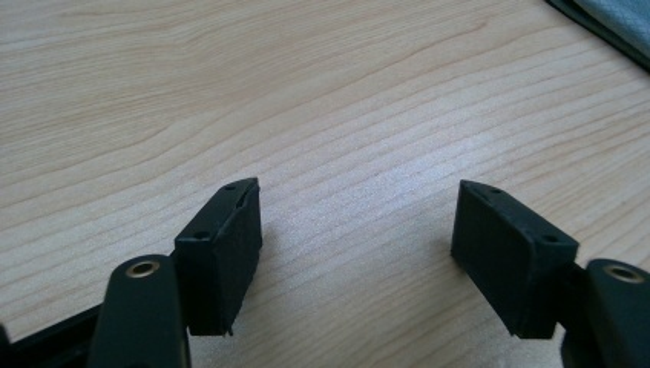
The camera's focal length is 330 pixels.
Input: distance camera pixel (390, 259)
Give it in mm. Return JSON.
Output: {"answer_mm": 105}
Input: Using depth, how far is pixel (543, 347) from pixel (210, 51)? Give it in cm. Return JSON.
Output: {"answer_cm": 16.8}
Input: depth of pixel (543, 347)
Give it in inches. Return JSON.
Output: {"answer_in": 3.6}
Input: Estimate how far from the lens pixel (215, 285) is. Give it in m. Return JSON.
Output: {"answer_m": 0.066}
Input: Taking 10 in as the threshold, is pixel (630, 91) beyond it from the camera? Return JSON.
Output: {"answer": false}
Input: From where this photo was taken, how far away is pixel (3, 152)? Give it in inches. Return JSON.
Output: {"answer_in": 4.9}
